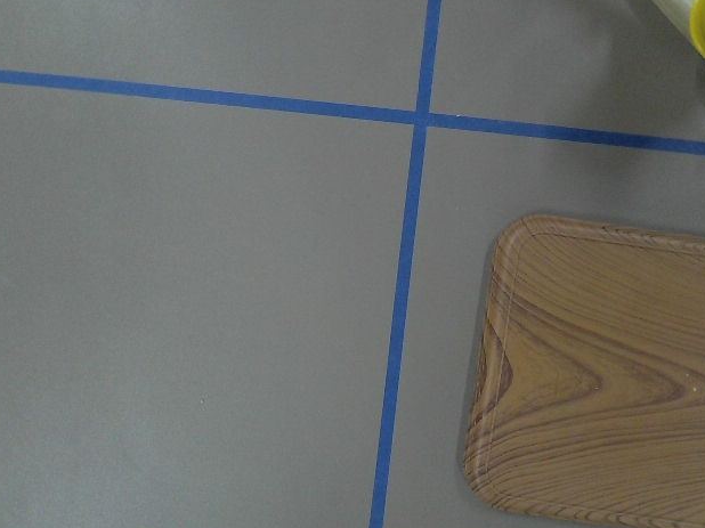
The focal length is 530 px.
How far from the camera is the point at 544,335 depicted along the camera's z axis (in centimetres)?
38.7

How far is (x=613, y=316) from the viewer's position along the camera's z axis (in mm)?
385

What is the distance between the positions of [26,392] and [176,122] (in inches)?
9.56

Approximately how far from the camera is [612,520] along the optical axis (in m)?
0.385

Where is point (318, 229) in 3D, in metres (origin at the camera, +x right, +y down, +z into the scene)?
(-0.026, -0.026, 0.406)

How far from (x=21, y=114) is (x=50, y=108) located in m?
0.025

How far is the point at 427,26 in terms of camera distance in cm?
40.3

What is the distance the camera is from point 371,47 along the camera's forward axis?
0.405m

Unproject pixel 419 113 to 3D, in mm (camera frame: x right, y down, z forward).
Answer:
(51, -115, 403)

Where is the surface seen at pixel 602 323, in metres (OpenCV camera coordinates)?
(0.183, 0.043, 0.385)

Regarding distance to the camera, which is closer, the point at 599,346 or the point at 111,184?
the point at 599,346

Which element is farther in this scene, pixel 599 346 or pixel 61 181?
pixel 61 181

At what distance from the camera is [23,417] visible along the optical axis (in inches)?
16.39

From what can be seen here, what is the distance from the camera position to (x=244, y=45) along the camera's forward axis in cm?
40.9

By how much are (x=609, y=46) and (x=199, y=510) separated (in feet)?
1.553

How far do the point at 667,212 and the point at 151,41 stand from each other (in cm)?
41.5

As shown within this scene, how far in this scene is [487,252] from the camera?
401mm

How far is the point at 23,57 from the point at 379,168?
294 millimetres

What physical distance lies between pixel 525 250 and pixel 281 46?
24.1cm

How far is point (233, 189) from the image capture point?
0.409 meters
